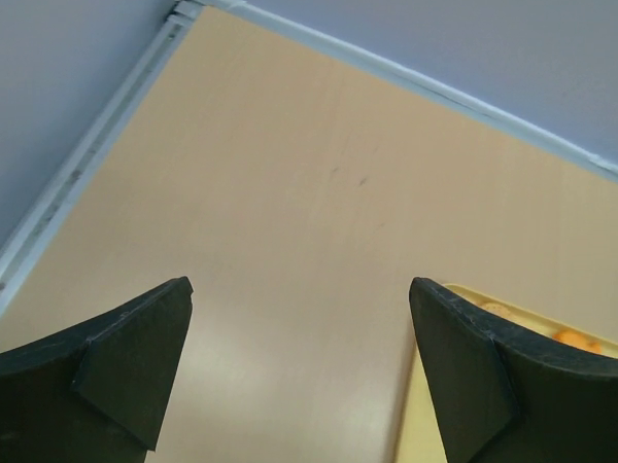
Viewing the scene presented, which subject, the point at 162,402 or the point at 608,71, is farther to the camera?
the point at 608,71

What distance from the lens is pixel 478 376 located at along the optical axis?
0.293 ft

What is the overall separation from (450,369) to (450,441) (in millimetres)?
20

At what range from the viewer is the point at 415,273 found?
42.2 centimetres

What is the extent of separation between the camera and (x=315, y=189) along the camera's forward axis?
1.428ft

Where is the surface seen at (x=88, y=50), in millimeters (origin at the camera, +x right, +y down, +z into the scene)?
(-220, -180, 406)

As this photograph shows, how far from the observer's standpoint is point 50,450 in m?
0.072

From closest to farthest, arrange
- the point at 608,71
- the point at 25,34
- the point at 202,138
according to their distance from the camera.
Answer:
the point at 25,34, the point at 202,138, the point at 608,71

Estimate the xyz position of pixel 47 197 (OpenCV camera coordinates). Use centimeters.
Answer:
(-25.5, -3.3, 39.4)

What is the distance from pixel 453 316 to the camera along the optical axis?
0.344 feet

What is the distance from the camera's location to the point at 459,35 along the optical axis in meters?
0.485

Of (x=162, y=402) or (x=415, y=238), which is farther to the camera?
(x=415, y=238)

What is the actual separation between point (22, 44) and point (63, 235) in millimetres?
157

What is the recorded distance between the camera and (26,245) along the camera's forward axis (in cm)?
36.7

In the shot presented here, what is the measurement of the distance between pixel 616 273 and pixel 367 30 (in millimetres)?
434

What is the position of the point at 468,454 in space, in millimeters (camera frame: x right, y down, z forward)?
(39, 54, 95)

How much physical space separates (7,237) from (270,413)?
0.289 meters

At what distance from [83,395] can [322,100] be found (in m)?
0.452

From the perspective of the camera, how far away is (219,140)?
0.435 m

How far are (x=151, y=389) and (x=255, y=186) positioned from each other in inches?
12.61

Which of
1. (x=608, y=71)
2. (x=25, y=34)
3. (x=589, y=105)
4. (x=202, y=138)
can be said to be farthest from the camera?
(x=589, y=105)

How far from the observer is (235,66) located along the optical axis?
479mm
